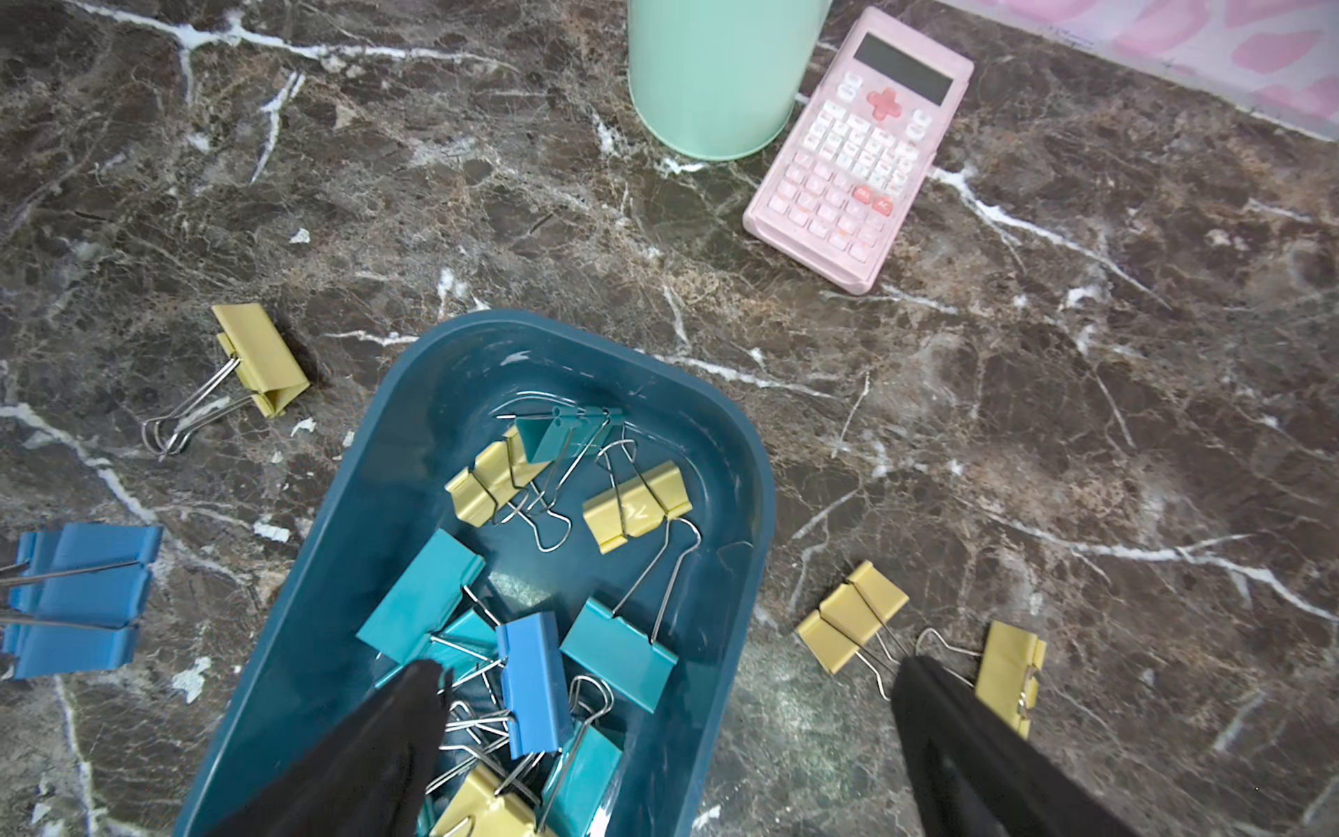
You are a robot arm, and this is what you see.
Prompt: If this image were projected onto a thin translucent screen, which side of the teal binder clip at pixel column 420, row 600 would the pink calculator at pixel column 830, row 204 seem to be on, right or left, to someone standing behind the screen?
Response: Left

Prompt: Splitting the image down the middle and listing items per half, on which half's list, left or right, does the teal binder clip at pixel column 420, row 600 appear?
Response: Left

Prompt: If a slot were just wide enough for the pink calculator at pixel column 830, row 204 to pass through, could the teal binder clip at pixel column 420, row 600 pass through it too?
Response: Yes

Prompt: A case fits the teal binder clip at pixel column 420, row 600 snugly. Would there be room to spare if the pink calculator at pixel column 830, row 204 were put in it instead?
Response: No

